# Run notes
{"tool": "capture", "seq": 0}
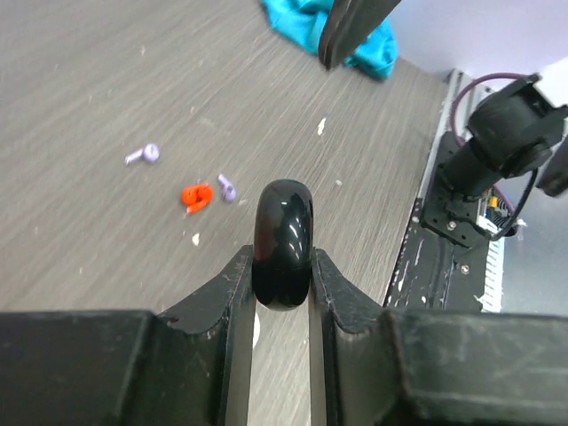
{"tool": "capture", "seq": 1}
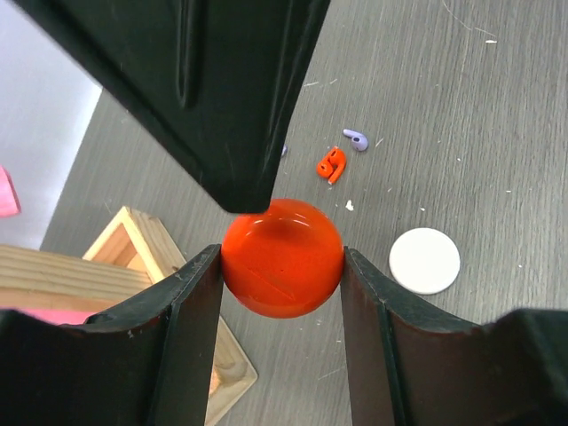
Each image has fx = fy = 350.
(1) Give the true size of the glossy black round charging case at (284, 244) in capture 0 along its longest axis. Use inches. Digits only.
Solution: 1.9
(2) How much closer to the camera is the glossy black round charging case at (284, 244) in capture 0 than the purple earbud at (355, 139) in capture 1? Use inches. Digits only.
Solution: 8.1
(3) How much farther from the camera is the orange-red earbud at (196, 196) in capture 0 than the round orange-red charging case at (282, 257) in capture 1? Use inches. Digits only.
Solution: 8.4
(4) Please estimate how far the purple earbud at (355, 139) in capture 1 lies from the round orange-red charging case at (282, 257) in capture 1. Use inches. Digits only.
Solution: 8.7
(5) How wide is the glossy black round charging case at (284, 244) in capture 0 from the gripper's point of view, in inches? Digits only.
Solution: 0.8
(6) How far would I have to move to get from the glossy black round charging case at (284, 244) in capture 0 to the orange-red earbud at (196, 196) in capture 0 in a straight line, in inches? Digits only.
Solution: 9.6
